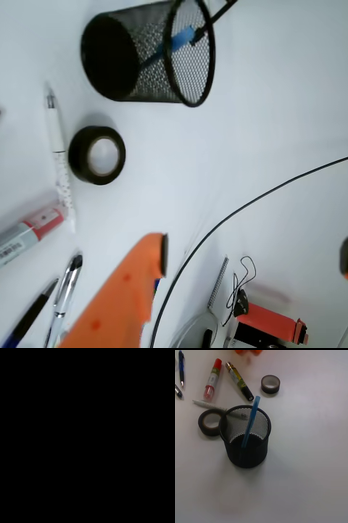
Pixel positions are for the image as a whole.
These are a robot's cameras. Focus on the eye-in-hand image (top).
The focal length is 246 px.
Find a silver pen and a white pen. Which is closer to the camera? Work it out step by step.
Silver pen: pixel (64, 286), depth: about 25.9 cm
White pen: pixel (59, 156), depth: about 22.6 cm
Compare the depths: 22.6 < 25.9
Closer: white pen
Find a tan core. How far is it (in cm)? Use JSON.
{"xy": [96, 154], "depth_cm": 25.4}
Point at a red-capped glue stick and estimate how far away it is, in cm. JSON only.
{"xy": [8, 244], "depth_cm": 19.2}
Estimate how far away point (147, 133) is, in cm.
34.2
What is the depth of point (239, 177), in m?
0.732
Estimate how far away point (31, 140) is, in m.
0.211
